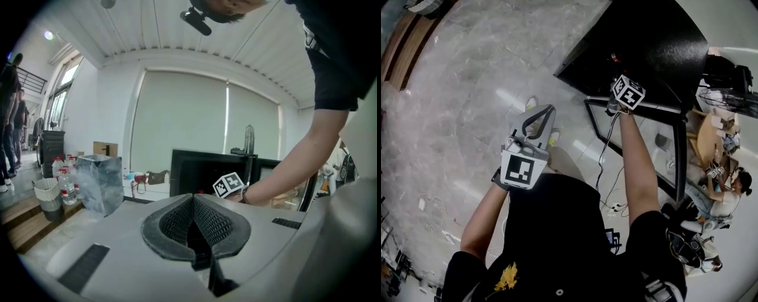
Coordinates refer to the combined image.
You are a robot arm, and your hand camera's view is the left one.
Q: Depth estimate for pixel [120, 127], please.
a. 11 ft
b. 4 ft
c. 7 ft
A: b
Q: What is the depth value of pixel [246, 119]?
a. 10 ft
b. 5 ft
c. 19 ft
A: b
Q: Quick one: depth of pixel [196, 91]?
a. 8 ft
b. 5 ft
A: b
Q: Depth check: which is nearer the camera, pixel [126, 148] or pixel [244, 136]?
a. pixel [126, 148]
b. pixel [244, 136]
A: a
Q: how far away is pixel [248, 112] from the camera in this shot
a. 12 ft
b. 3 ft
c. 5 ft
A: c
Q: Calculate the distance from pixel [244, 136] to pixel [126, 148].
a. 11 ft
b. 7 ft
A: b
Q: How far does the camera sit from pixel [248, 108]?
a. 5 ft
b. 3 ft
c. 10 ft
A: a
